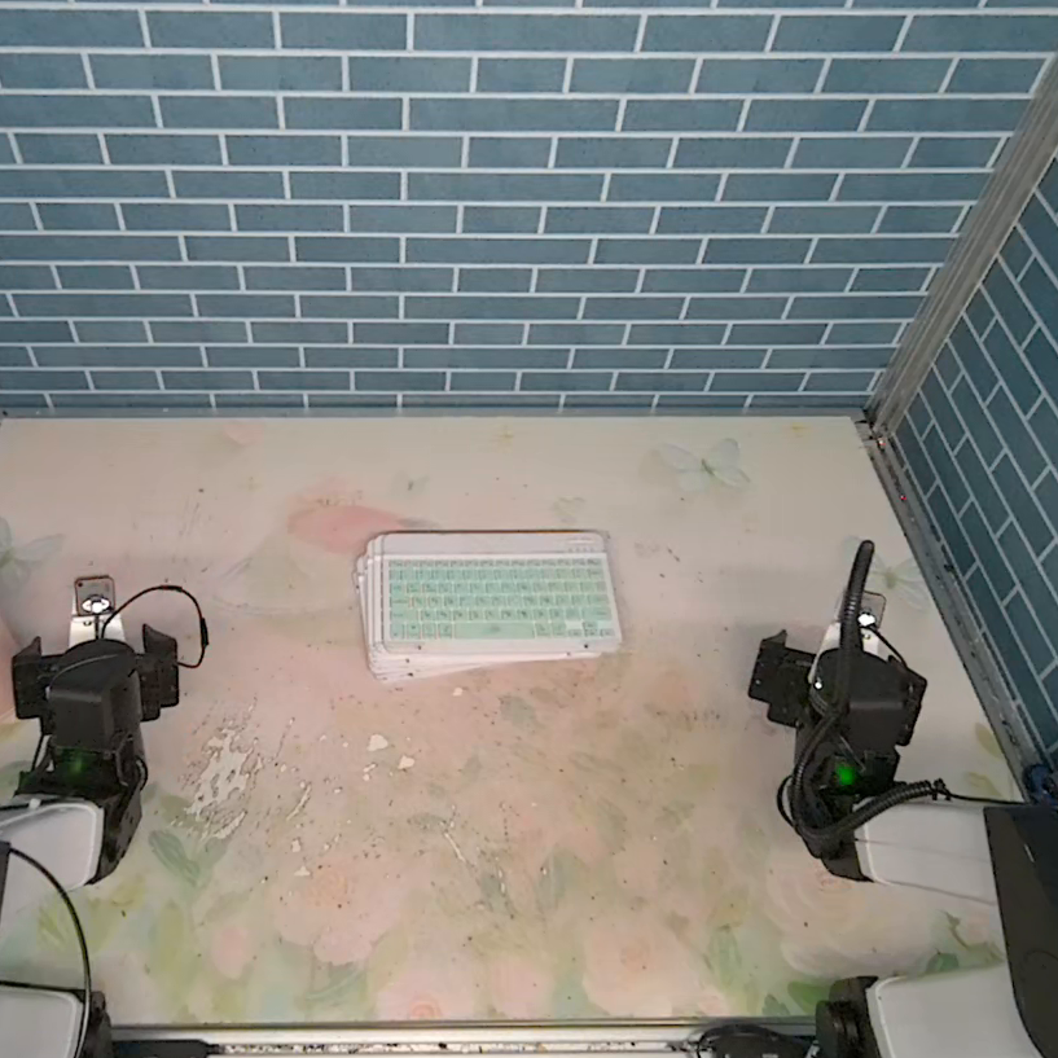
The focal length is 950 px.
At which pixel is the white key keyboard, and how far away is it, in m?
(387, 667), 0.986 m
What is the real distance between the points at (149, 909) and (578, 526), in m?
0.62
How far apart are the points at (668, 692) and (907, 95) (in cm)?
64.6
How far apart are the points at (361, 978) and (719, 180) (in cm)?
86.4
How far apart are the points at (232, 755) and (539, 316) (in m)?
0.62
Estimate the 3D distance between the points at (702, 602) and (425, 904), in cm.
45.4
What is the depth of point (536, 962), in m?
0.82
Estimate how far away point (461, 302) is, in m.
1.14
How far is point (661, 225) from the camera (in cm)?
105.8
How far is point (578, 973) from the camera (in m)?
0.81
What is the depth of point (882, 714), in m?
0.70
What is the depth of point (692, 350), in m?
1.20
